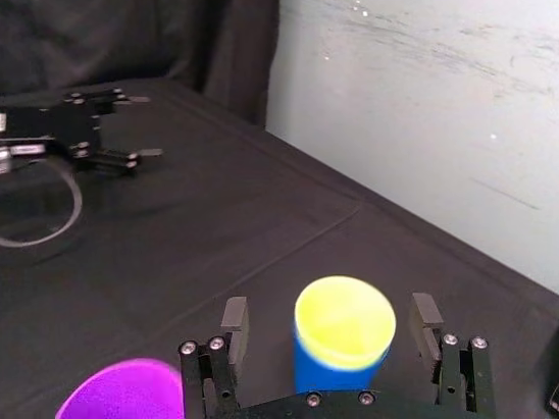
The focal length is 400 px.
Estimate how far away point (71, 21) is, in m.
0.71
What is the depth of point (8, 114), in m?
0.35
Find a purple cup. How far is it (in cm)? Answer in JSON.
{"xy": [135, 388], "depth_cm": 22.9}
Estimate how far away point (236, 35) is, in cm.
86.0
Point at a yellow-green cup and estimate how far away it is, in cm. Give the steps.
Pixel: (344, 316)
Edges: (295, 335), (394, 333)
Apparent size = sqrt((394 - 295)^2 + (335 - 333)^2) = 99 px
Physical size: about 6.1 cm
Distance from the camera = focal length * physical size / apparent size = 400 * 6.1 / 99 = 24.6 cm
